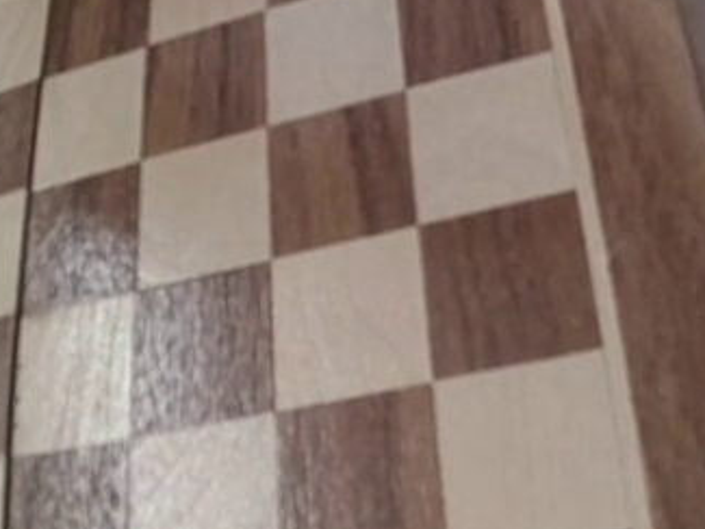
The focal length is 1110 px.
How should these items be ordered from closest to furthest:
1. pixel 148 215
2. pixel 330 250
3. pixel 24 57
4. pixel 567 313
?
pixel 567 313, pixel 330 250, pixel 148 215, pixel 24 57

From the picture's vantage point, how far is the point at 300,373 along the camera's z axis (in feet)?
0.652

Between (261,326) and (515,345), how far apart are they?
4.9 cm

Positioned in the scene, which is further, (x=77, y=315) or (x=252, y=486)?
(x=77, y=315)

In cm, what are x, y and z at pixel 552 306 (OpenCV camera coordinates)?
(3.4, 0.7, 18.6)

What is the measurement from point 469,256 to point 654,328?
0.118 feet

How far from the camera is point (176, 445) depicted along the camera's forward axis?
20.2cm

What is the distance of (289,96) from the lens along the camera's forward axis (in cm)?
22.6

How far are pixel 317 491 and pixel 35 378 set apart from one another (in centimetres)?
6.9

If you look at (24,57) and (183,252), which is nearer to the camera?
(183,252)

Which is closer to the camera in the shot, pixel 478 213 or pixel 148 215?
pixel 478 213

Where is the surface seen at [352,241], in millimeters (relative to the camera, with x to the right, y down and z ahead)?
(0, -4, 206)

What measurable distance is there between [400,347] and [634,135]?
0.056 meters

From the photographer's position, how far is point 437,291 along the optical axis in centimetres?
19.5

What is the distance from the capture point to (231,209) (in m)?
0.220

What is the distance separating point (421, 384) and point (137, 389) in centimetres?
5.7

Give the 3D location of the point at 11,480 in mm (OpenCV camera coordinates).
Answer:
(-67, 43, 213)

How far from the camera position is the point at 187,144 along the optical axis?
0.759 ft

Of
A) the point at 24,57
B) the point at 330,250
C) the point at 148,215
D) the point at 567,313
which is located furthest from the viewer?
the point at 24,57

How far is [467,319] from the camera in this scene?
19.1 centimetres

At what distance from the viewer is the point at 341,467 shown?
189mm

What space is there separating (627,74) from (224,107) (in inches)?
3.33

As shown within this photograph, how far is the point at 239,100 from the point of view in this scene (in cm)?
23.1
